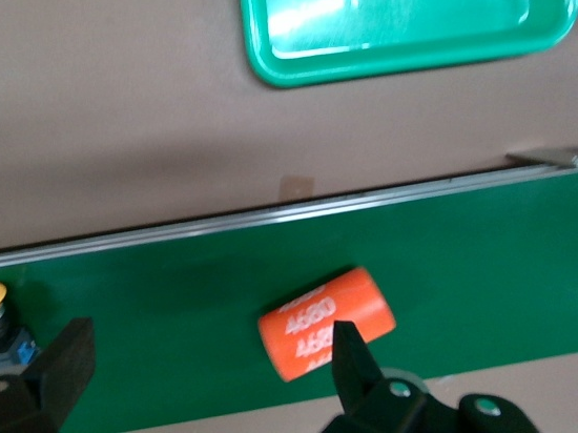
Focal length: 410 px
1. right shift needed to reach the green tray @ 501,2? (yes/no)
Yes.
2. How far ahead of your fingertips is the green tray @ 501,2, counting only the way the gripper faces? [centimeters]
18.1 centimeters.
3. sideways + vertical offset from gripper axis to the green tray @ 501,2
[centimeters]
22.0 centimeters to the right and 18.5 centimeters up.
